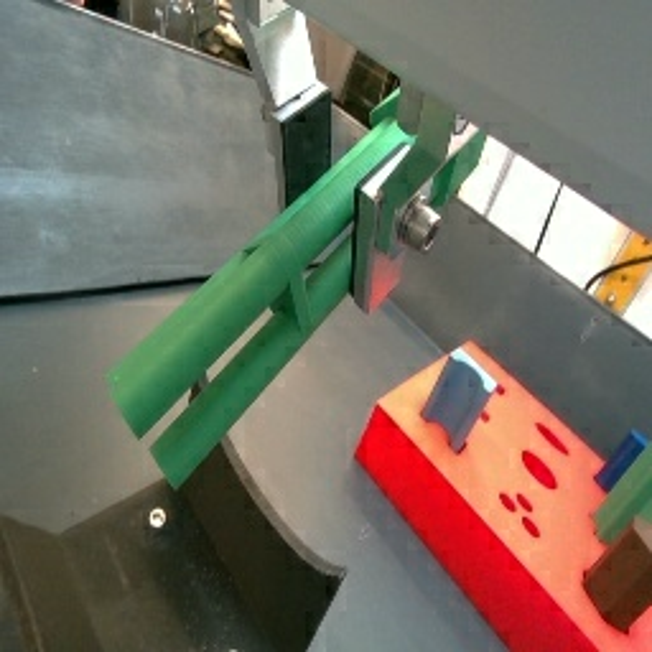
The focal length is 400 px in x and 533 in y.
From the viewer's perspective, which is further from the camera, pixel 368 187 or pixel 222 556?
pixel 222 556

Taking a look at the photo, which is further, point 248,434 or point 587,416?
point 587,416

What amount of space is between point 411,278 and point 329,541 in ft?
1.254

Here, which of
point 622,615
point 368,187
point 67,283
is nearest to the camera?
point 368,187

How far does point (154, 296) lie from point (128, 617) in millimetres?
243

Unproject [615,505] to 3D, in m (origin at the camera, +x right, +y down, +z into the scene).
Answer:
(0.245, 0.111, 0.325)

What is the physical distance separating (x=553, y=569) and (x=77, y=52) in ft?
1.705

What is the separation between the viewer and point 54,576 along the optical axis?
18.8 cm

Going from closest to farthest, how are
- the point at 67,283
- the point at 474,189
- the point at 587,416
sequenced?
the point at 67,283 < the point at 587,416 < the point at 474,189

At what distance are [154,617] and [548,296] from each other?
19.95 inches

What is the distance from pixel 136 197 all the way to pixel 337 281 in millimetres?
331

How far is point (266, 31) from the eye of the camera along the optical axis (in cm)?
11.8

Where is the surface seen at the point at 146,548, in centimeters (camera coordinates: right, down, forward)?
(-9.8, 9.5, 22.4)

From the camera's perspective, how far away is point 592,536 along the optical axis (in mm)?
328

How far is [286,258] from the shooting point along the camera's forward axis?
0.366ft

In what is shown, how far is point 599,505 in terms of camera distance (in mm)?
342

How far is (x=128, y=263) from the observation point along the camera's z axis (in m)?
0.377

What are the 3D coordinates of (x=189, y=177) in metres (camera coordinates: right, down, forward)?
(-0.144, -0.125, 0.443)

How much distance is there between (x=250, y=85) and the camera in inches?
21.27

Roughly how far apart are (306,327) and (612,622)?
0.288m

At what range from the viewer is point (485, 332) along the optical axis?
54.6 cm

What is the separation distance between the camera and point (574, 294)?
0.492 metres

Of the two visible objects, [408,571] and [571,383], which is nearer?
[408,571]
